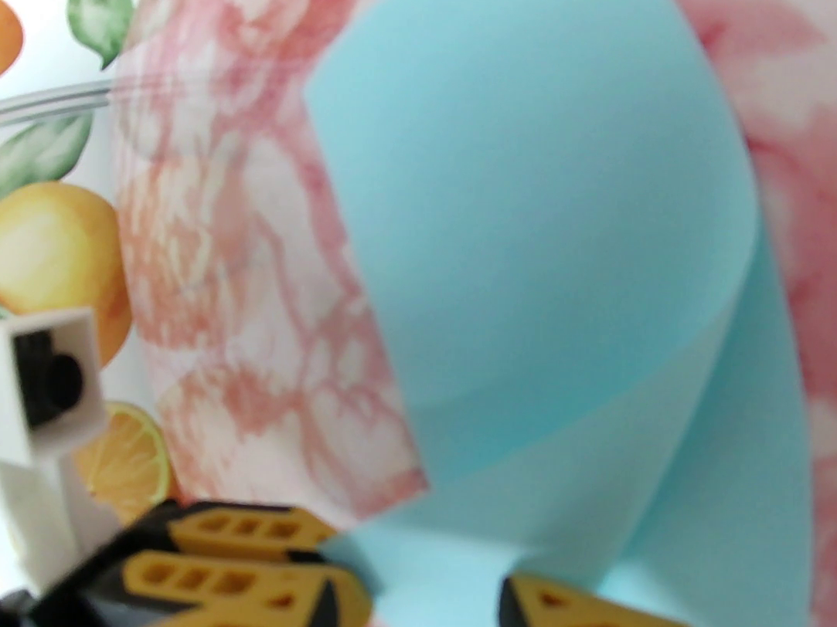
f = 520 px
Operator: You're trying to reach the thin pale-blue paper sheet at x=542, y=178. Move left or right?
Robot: right
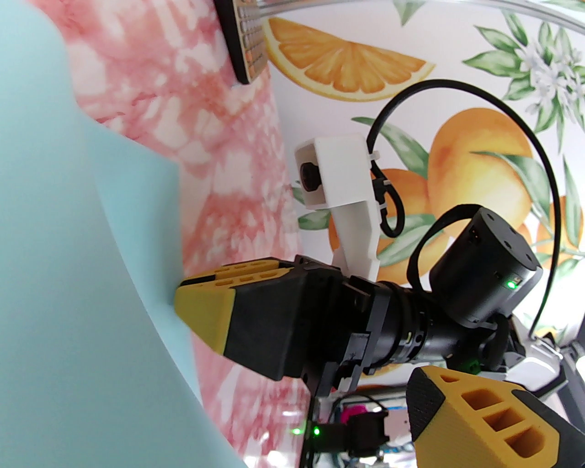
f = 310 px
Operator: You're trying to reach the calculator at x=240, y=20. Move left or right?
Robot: left
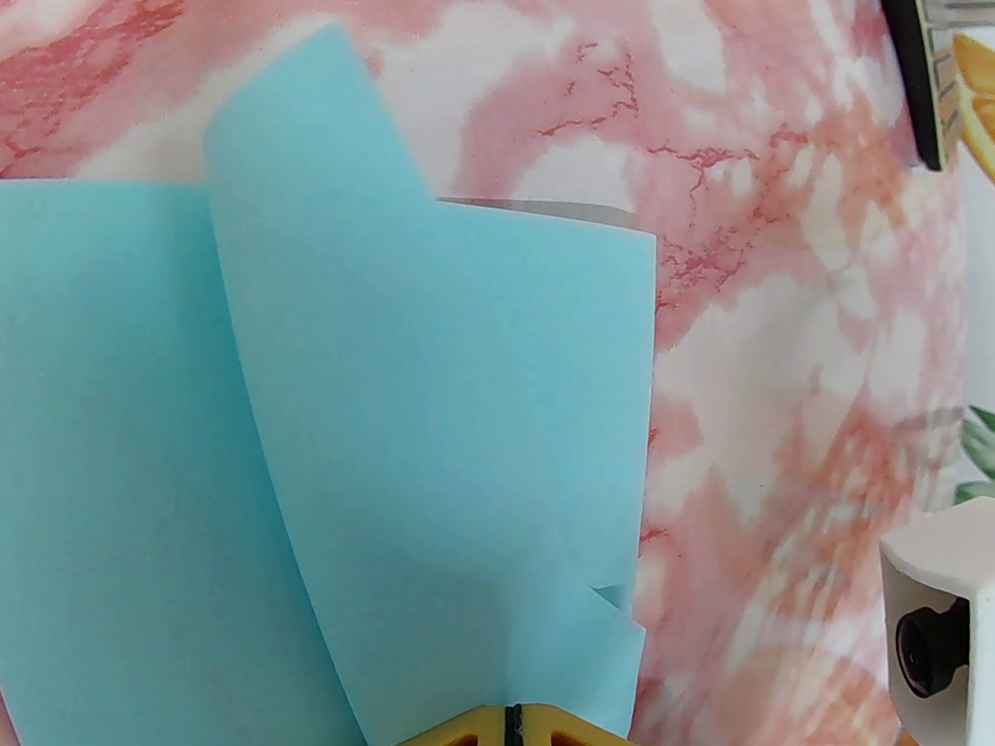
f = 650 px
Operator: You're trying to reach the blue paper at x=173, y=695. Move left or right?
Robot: left
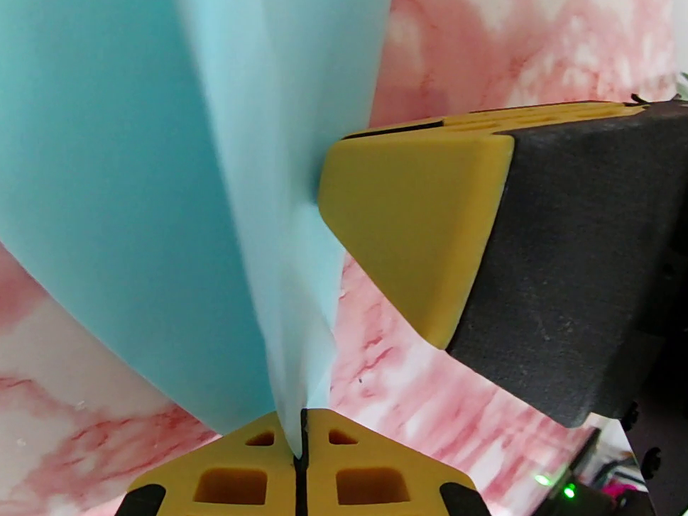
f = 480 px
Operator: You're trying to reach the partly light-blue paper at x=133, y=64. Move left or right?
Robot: left
